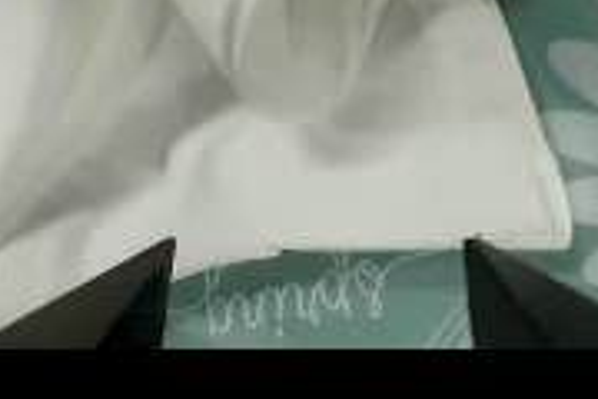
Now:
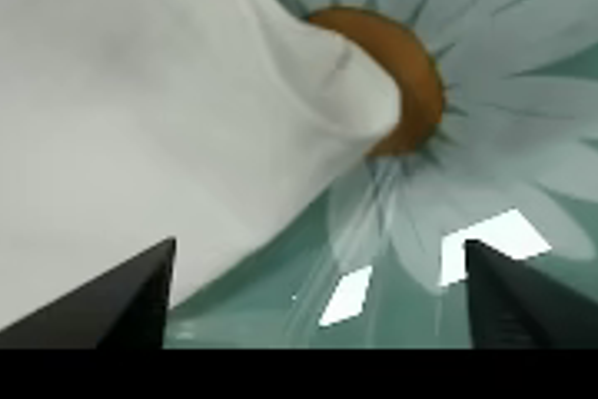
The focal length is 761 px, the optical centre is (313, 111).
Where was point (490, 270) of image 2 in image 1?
on the gripper
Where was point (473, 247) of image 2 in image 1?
on the gripper
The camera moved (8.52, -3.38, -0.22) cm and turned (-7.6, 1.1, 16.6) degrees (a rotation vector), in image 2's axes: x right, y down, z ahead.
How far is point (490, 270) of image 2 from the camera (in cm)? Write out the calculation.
Same point in image 1: it moves with the camera, so can't triangulate
Estimated depth ≈ 17.4 cm
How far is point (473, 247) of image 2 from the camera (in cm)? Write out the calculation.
Same point in image 1: it moves with the camera, so can't triangulate
Estimated depth ≈ 18.8 cm
